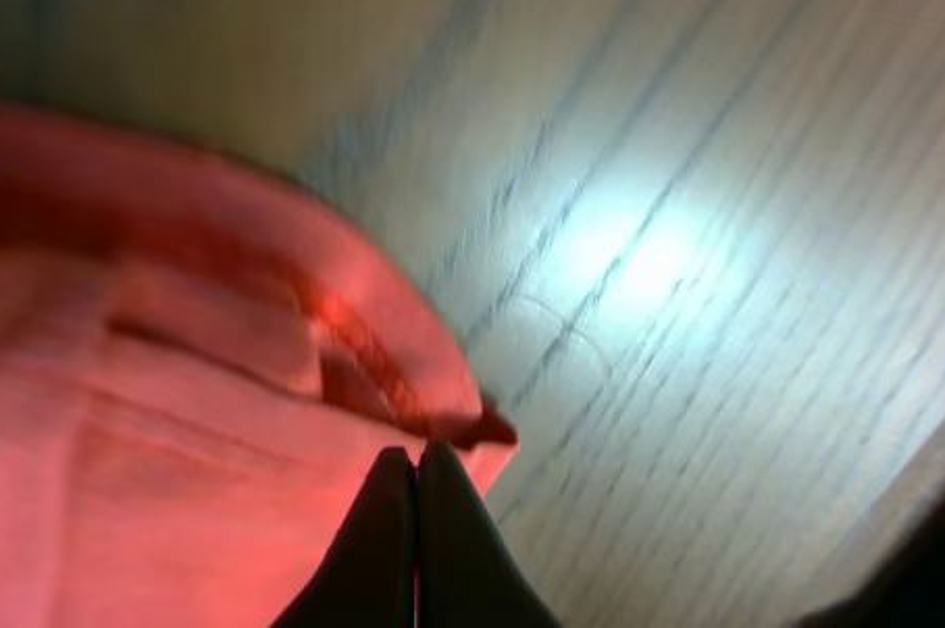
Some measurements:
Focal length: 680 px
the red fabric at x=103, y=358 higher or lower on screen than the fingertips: higher
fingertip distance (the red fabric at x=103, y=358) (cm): 6.0
